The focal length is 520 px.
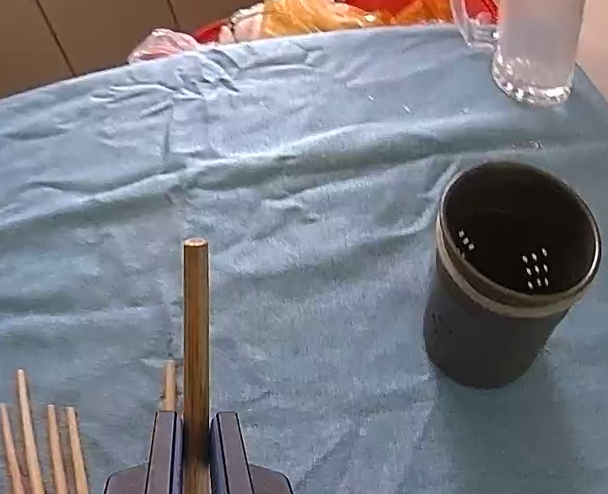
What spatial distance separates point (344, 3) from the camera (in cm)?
85.4

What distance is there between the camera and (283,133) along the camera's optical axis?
0.43 m

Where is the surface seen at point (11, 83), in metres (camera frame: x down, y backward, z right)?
(-0.567, -1.452, -0.931)

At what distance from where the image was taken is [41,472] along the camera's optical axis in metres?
0.26

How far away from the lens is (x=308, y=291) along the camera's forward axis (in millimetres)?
331

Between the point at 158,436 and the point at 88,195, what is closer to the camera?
the point at 158,436

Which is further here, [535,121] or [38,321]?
[535,121]

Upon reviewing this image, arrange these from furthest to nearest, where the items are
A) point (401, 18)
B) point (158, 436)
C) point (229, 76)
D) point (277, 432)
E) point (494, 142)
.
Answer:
point (401, 18), point (229, 76), point (494, 142), point (277, 432), point (158, 436)

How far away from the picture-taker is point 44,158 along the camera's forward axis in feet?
1.46

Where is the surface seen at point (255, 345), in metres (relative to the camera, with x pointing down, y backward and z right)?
(0.059, -0.309, -0.029)

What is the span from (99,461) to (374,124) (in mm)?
331

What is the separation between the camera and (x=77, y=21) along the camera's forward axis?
4.369ft

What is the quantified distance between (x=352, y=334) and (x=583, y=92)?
352 millimetres

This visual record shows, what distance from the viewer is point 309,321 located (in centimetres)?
31.7

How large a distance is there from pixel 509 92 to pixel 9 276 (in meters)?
0.47

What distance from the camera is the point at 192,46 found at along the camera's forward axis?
2.837 ft

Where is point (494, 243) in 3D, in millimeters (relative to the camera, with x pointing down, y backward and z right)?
(-4, -275, 107)

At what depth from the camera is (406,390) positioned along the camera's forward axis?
286mm

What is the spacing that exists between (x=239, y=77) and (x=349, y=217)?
0.689 feet

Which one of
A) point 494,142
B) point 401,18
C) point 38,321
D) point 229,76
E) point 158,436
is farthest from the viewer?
point 401,18

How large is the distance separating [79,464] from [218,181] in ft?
0.76

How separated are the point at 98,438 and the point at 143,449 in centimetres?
3.1
